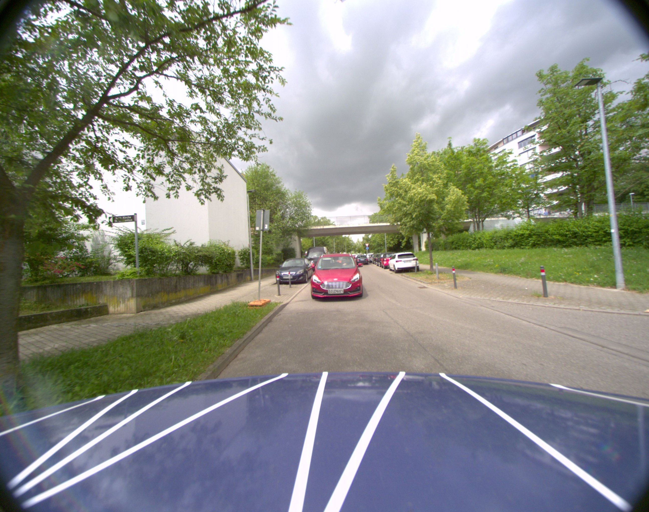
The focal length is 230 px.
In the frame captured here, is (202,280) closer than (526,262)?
Yes

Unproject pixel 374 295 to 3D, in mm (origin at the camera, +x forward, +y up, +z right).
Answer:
(9512, -1537, 2021)

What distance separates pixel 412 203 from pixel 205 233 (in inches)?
460

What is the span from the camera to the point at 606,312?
5.20 m

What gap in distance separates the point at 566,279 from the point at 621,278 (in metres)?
1.94

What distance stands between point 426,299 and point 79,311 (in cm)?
1046

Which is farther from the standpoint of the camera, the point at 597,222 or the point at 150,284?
the point at 597,222

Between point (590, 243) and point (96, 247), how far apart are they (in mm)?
21813

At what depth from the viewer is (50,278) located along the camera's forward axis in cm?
708

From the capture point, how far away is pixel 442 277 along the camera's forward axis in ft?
41.5

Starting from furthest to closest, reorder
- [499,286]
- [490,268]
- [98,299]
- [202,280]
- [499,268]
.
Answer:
1. [490,268]
2. [499,268]
3. [202,280]
4. [499,286]
5. [98,299]

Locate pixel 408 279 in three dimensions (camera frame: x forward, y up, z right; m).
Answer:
(13.61, -1.24, 4.92)

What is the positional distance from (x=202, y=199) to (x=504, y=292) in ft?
31.9

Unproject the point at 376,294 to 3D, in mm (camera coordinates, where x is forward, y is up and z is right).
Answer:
(9780, -1528, 2183)

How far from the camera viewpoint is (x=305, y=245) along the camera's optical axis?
4252 centimetres

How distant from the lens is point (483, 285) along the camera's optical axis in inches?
384

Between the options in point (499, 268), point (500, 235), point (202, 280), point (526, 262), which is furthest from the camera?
point (500, 235)

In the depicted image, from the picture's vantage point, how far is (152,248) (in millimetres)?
7996

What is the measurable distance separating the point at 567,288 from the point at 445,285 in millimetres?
3824

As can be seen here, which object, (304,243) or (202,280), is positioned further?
(304,243)

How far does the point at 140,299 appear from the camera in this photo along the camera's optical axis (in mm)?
6755

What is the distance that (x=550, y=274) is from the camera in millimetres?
8973

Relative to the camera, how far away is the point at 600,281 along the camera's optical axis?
7.12 metres
